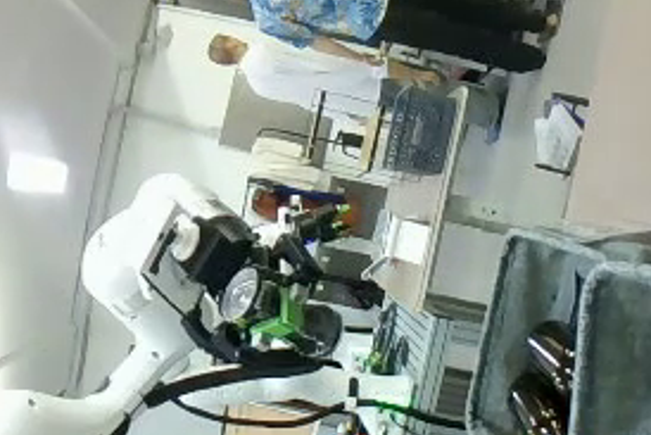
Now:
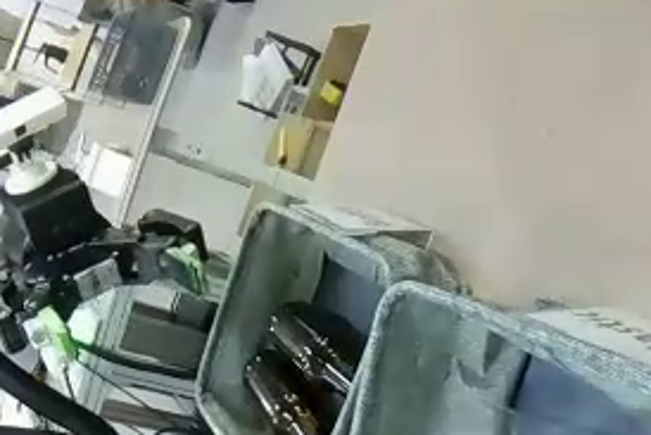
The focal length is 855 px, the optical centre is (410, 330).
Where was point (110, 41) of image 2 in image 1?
[397, 120]
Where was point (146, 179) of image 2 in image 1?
[446, 245]
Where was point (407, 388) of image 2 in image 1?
[626, 375]
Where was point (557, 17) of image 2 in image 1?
out of view
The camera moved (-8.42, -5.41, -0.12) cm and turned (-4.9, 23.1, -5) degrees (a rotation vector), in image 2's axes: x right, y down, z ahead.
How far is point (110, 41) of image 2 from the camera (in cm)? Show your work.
In image 1: (397, 120)
Lens distortion: too large to triangulate
Depth ≈ 214.3 cm
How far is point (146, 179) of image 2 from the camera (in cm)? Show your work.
In image 1: (446, 245)
Lens distortion: too large to triangulate
Depth ≈ 201.0 cm
